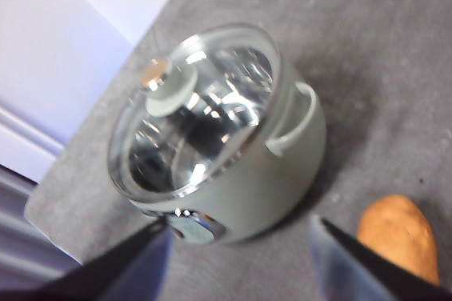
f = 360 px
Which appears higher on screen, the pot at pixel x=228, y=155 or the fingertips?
The pot at pixel x=228, y=155.

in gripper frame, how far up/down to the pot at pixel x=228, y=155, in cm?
Down: 4.8 centimetres.

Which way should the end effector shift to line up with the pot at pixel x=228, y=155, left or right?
Left.

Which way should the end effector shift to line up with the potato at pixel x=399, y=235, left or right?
Right.

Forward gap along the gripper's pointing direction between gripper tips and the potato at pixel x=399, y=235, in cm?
13.4 centimetres.

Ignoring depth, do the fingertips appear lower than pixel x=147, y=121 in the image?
Yes.

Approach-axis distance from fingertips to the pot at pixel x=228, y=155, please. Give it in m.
0.189 metres.

